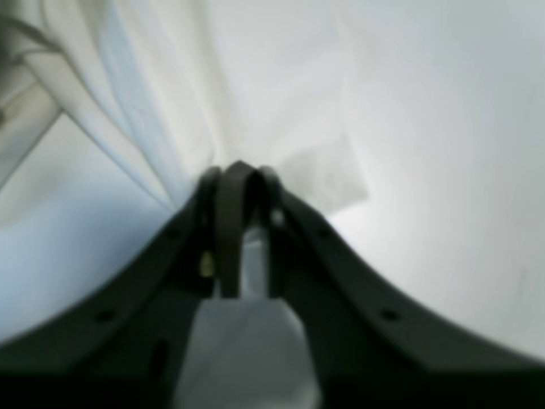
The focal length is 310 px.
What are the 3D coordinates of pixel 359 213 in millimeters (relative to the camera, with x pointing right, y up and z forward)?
(38, -4, 142)

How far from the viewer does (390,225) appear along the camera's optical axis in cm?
14.2

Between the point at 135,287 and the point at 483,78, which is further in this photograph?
the point at 483,78

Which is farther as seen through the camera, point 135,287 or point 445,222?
point 445,222

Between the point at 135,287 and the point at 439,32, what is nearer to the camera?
the point at 135,287

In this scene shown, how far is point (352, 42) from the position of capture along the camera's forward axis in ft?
0.46

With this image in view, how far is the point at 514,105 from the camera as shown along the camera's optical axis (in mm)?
141

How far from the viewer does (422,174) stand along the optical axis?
5.51 inches

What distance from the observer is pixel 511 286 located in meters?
0.14

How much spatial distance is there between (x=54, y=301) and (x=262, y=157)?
110mm

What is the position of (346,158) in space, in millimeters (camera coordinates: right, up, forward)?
(32, 20, 138)

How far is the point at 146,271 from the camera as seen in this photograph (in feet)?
0.23

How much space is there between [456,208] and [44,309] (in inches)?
7.26

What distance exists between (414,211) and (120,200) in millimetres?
128

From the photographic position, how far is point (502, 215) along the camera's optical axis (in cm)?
14.2

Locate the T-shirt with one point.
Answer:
(159, 84)

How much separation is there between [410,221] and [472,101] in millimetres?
57

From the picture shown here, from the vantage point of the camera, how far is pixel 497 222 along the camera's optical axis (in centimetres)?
14.2
